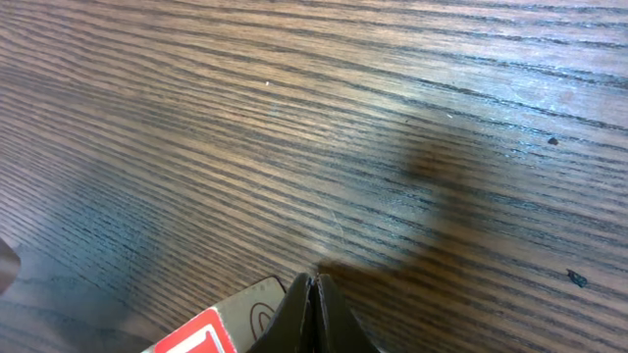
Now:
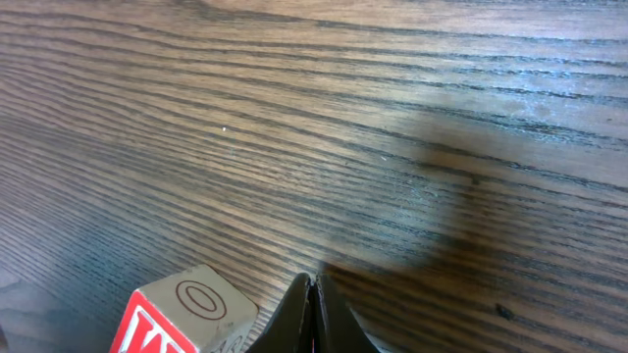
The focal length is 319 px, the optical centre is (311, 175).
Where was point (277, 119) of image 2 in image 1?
[329, 73]
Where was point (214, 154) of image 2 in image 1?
[254, 110]
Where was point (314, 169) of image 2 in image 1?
[369, 126]
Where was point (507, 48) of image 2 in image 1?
out of view
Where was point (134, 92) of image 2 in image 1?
[164, 43]
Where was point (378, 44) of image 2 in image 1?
out of view
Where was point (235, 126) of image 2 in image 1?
[281, 81]
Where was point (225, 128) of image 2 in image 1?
[268, 83]
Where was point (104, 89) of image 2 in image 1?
[128, 40]
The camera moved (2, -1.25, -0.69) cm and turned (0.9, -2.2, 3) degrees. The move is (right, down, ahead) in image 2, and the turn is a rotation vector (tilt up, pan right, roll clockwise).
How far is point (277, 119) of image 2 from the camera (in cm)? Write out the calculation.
In image 1: (329, 73)
Lens distortion: small
Corrected for the turn = (329, 73) rotated by (-0.9, 2.2, -3) degrees = (336, 77)
Parallax in x = 336 - 277 = 59 px
Pixels from centre = 336 - 311 = 25 px
Depth = (focal length * move right - pixels from centre * move ahead) / parallax = (319 * 2 - 25 * (-0.69)) / 59 = (638 - (-17.25)) / 59 = 655.25 / 59 = 11.1 cm
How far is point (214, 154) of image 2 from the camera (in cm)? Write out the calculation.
In image 1: (254, 110)
Lens distortion: small
Corrected for the turn = (254, 110) rotated by (-0.9, 2.2, -3) degrees = (264, 118)
Parallax in x = 264 - 214 = 50 px
Pixels from centre = 264 - 311 = -47 px
Depth = (focal length * move right - pixels from centre * move ahead) / parallax = (319 * 2 - (-47) * (-0.69)) / 50 = (638 - 32.43) / 50 = 605.57 / 50 = 12.1 cm
